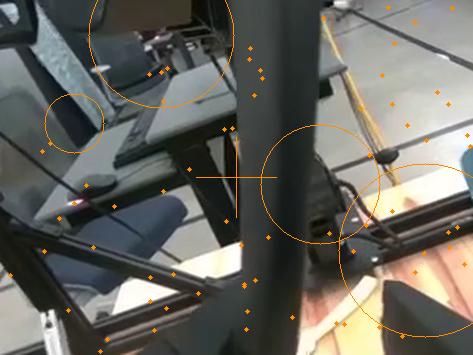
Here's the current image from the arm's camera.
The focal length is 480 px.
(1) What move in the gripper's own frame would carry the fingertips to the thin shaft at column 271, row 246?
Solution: left: 0.012 metres, up: 0.027 metres, back: 0.030 metres
